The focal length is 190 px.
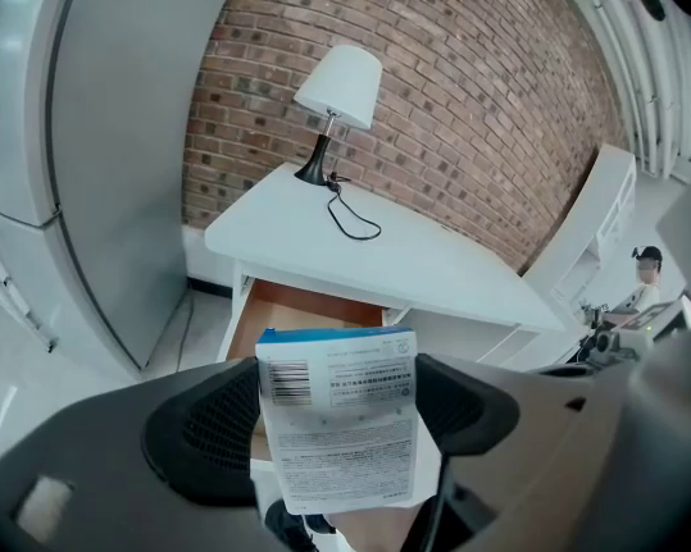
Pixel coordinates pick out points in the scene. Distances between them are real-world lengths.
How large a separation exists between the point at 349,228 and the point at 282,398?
308 mm

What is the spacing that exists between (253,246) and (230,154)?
0.65m

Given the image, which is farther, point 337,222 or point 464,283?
point 464,283

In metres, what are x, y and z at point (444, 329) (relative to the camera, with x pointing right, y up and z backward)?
(0.469, -0.259, -0.861)

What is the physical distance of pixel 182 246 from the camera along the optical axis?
72.0 centimetres

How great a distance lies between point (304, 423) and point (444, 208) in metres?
1.00

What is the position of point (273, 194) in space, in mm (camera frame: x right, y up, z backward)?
(-141, 162, -348)

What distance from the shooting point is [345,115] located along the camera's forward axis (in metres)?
0.38

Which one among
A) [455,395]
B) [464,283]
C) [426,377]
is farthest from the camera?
[464,283]

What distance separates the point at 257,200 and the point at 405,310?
1.146ft

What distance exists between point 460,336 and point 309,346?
878 mm

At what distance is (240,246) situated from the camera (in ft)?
0.65

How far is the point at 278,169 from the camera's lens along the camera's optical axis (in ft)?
1.67

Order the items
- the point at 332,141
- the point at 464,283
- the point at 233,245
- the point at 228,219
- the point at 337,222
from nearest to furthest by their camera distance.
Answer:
the point at 233,245 → the point at 228,219 → the point at 337,222 → the point at 464,283 → the point at 332,141

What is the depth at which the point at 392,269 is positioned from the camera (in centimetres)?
30.2

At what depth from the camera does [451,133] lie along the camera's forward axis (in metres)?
0.64

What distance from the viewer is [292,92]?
0.49 metres

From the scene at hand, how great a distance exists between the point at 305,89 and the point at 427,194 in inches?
26.03

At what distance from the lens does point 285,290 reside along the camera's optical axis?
0.40m

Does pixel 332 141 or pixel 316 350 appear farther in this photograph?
pixel 332 141

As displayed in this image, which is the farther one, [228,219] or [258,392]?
[228,219]

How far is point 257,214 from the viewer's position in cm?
26.3

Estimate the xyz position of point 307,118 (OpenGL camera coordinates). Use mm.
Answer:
(-131, 555, -554)
